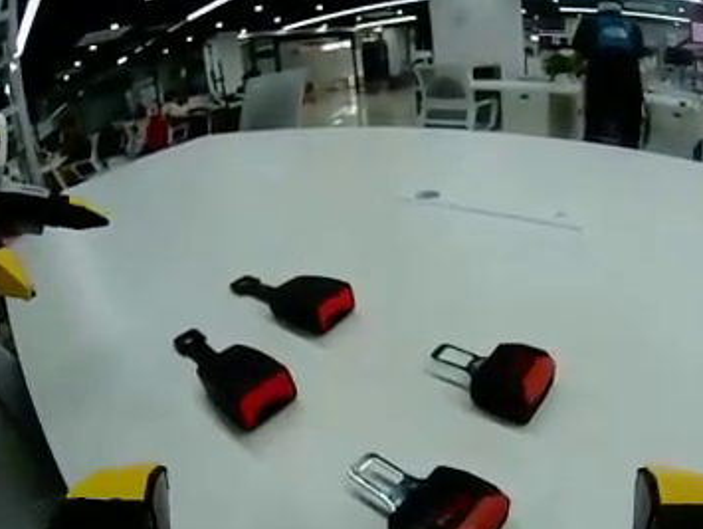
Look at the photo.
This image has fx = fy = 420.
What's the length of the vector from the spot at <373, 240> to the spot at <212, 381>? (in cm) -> 31.6 cm
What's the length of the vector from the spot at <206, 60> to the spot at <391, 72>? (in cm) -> 277.1 cm
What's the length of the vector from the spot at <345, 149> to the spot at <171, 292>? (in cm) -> 78.7 cm
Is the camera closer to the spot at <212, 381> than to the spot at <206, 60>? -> yes
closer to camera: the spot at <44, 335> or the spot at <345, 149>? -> the spot at <44, 335>
